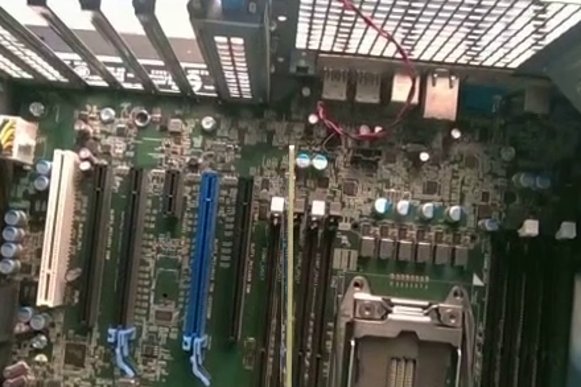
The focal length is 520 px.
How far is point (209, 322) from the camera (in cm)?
29.3
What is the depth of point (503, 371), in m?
0.29
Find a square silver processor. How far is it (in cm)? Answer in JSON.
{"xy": [400, 383], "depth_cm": 28.7}
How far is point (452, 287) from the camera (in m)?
0.29
